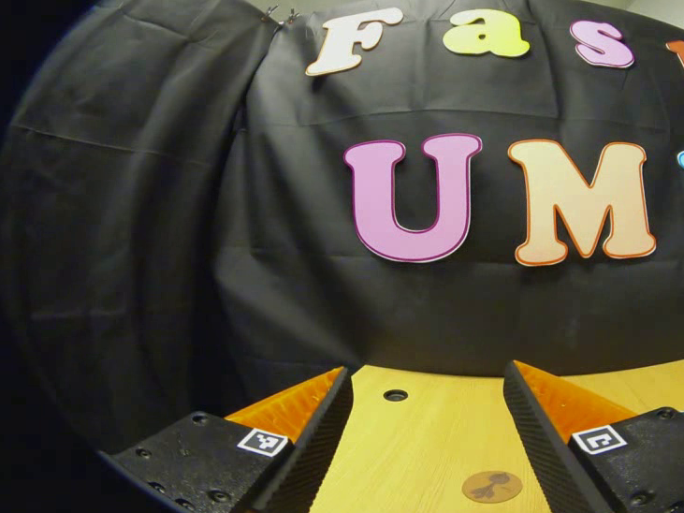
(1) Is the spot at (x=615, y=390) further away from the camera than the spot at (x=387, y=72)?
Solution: No
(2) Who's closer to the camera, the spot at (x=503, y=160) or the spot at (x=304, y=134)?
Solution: spot at (x=503, y=160)
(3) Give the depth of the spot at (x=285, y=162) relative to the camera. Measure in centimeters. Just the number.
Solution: 74.4
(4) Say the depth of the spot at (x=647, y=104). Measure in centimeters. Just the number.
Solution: 34.2
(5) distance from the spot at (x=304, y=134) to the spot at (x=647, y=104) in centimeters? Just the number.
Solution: 93.1
